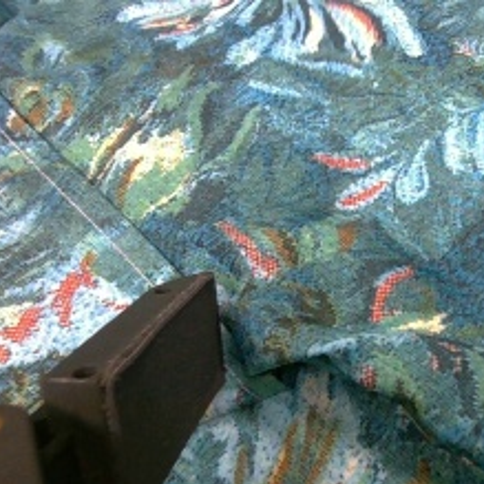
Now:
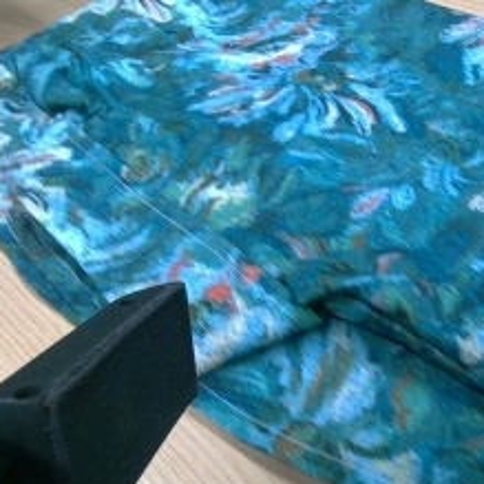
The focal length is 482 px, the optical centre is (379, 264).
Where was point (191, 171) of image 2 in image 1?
[107, 117]
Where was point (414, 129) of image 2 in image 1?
[435, 52]
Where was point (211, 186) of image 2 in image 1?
[131, 139]
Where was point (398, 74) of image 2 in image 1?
out of view
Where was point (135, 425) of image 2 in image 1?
on the gripper
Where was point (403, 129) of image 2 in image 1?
[419, 52]
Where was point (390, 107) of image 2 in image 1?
[401, 17]
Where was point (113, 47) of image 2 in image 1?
out of view
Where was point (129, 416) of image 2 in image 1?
on the gripper
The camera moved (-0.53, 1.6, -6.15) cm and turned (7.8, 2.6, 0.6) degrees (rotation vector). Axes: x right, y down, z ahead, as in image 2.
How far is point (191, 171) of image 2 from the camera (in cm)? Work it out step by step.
In image 1: (107, 117)
Lens distortion: small
Corrected for the turn = (107, 117) rotated by (-7.8, -2.6, -0.6) degrees = (85, 186)
Shift in x = 85 - 191 = -106 px
Pixels from centre = 85 - 379 = -294 px
Depth = (focal length · move right - pixels from centre · move ahead) / shift = (482 · (-0.53) - (-294) · (-6.15)) / (-106) = (-255.46 - 1808.1) / (-106) = -2063.56 / (-106) = 19.5 cm
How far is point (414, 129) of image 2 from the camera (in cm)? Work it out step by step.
In image 1: (435, 52)
Lens distortion: small
Corrected for the turn = (435, 52) rotated by (-7.8, -2.6, -0.6) degrees = (409, 127)
Shift in x = 409 - 414 = -5 px, too small to triangulate
Estimated depth ≈ 21.6 cm
